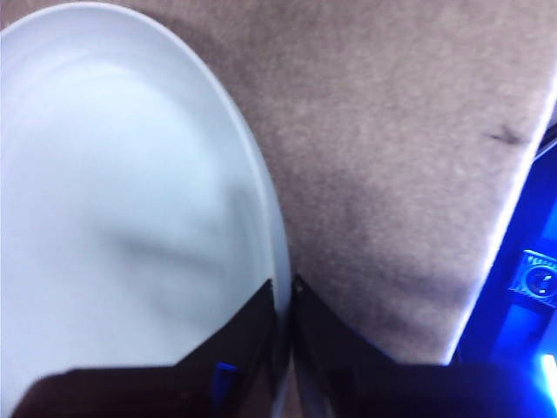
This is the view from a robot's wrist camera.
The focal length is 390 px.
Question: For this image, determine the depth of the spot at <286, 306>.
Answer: 11.7 cm

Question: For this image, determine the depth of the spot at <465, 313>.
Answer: 12.5 cm

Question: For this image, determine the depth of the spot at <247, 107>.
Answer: 14.7 cm

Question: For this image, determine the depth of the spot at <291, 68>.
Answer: 13.9 cm

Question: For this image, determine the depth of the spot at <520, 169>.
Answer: 11.7 cm

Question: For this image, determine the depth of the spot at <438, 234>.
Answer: 12.6 cm

